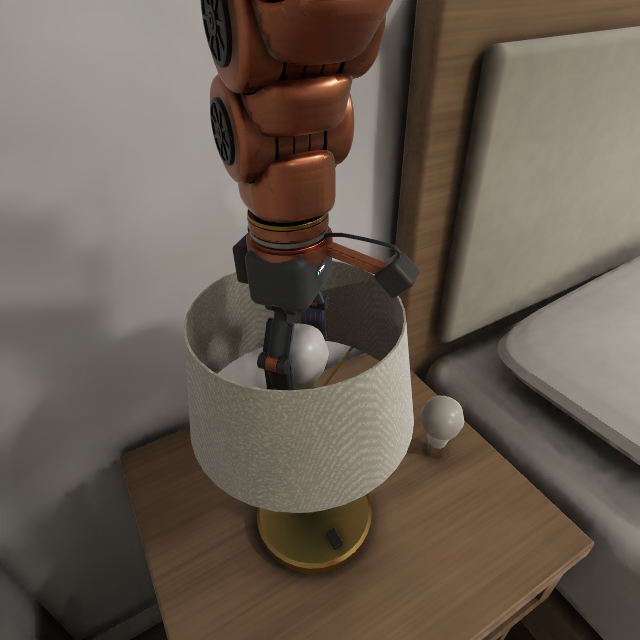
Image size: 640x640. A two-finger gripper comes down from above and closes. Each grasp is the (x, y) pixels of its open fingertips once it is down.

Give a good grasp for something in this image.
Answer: [[412, 413], [470, 429]]

